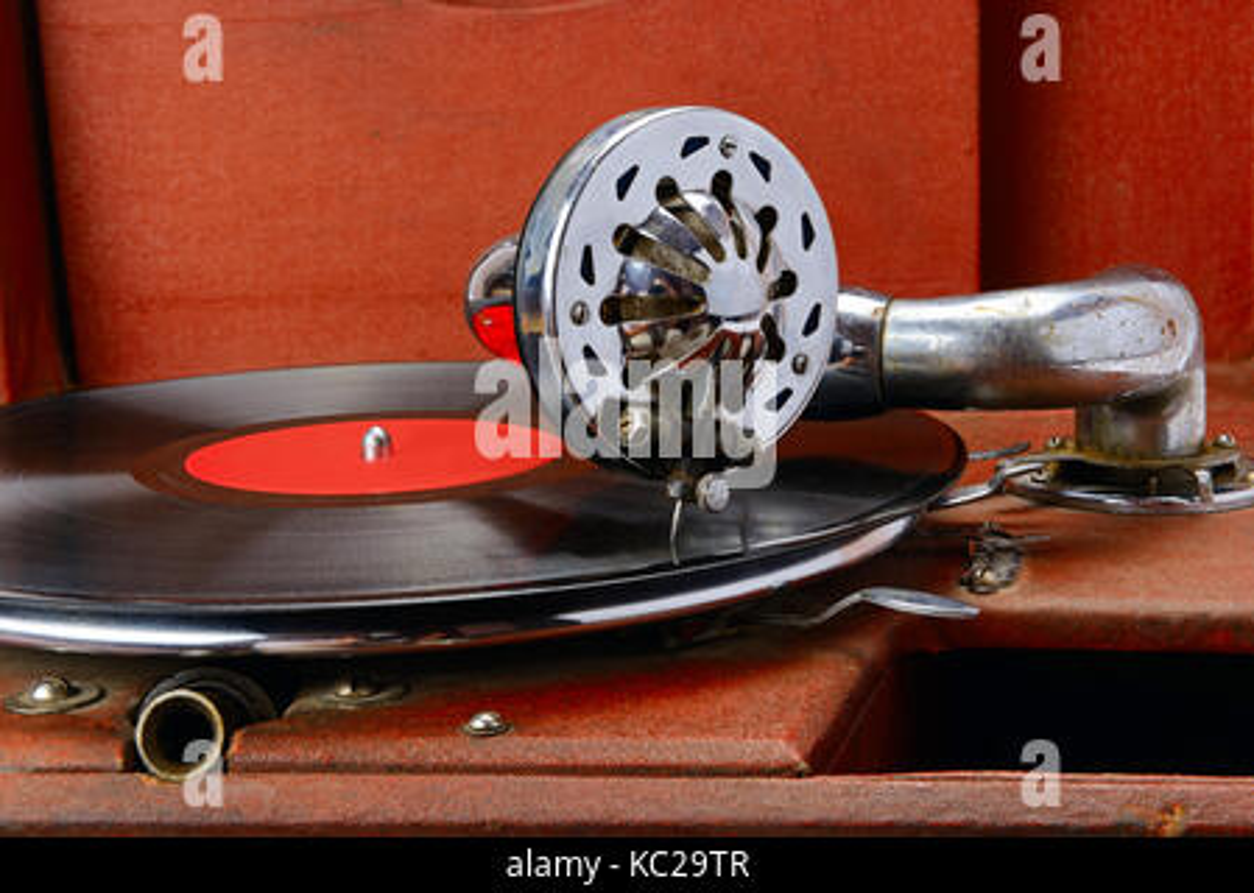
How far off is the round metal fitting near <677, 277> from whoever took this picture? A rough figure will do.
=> 15 inches
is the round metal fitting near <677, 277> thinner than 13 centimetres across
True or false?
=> true
